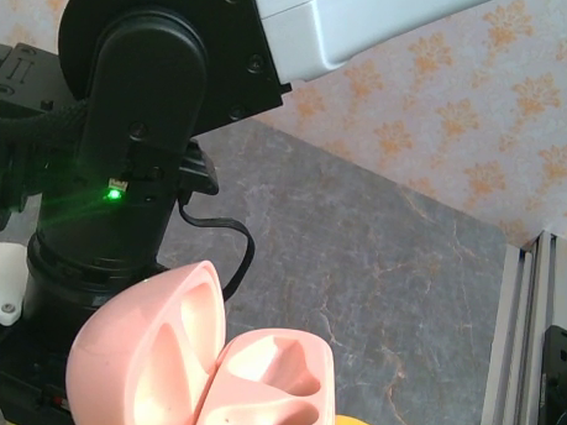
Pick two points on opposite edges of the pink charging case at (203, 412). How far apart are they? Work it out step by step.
Actual span ~ 3.8 cm
Endpoints: (72, 412), (334, 412)
Apparent span = 334 - 72 = 262 px
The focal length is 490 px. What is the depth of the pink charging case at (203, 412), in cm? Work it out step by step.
Depth = focal length * actual span / apparent span = 490 * 3.8 / 262 = 7.1 cm
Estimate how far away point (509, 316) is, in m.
0.53
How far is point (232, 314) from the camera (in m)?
0.44
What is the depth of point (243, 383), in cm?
7.9
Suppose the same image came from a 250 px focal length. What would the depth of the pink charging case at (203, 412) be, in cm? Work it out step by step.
Depth = focal length * actual span / apparent span = 250 * 3.8 / 262 = 3.6 cm
